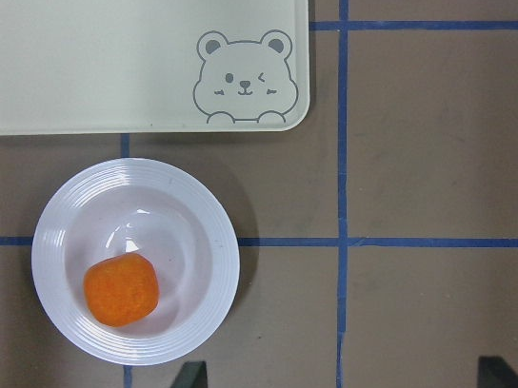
Claim one: the orange near 119,284 is longer than the white round plate near 143,206. Claim two: the orange near 119,284 is shorter than the white round plate near 143,206. Which one can be rejected, claim two or claim one?

claim one

After a quarter turn to the left, which edge would the white round plate near 143,206 be closer to, the top or bottom?

bottom

Would placing the white round plate near 143,206 require more free space than placing the orange near 119,284?

yes

